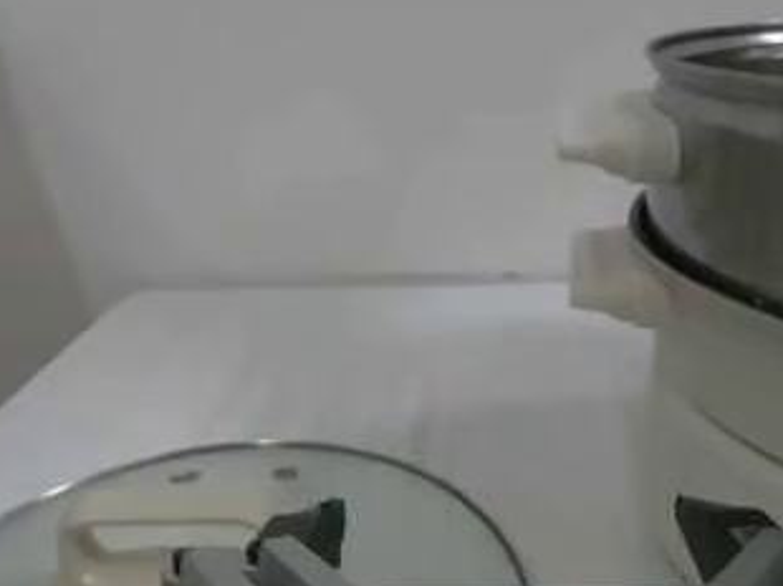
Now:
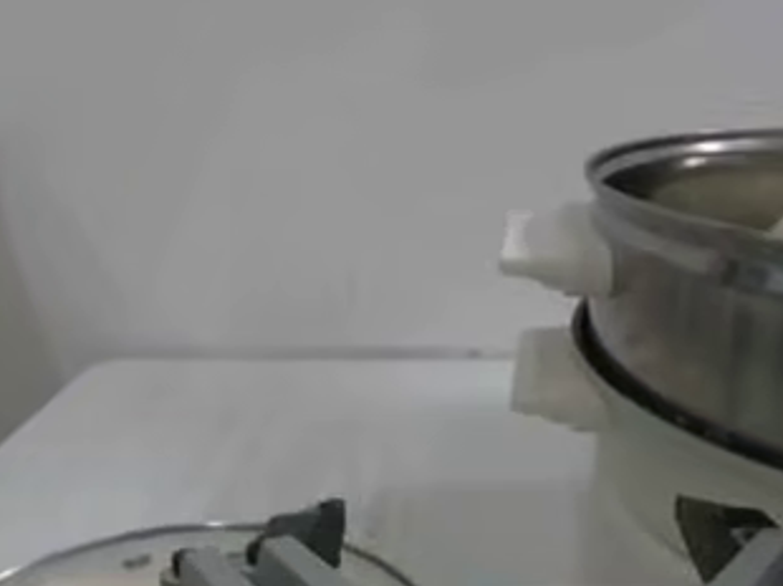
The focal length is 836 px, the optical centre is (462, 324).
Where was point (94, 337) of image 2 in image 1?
[126, 267]
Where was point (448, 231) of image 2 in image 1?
[482, 148]
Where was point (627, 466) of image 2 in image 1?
[692, 358]
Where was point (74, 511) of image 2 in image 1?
[116, 433]
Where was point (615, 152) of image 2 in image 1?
[675, 39]
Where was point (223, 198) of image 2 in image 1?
[251, 120]
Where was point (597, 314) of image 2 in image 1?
[657, 207]
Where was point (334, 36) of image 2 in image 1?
out of view
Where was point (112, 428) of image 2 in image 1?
[149, 354]
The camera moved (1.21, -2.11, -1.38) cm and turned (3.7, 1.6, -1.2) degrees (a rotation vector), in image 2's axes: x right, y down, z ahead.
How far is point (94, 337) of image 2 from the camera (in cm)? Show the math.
Match in image 1: (126, 267)
Lens distortion: small
Corrected for the turn = (126, 267) rotated by (-3.7, -1.6, 1.2) degrees = (100, 313)
Shift in y = 313 - 337 = -24 px
Pixels from centre = 313 - 324 = -11 px
Depth = (focal length · move down - pixels from centre · move ahead) / shift = (836 · (-2.11) - (-11) · (-1.38)) / (-24) = (-1763.96 - 15.18) / (-24) = -1779.14 / (-24) = 74.1 cm
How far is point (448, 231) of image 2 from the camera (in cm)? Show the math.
Match in image 1: (482, 148)
Lens distortion: small
Corrected for the turn = (482, 148) rotated by (-3.7, -1.6, 1.2) degrees = (462, 204)
Shift in y = 204 - 231 = -27 px
Pixels from centre = 204 - 324 = -120 px
Depth = (focal length · move down - pixels from centre · move ahead) / shift = (836 · (-2.11) - (-120) · (-1.38)) / (-27) = (-1763.96 - 165.6) / (-27) = -1929.56 / (-27) = 71.5 cm
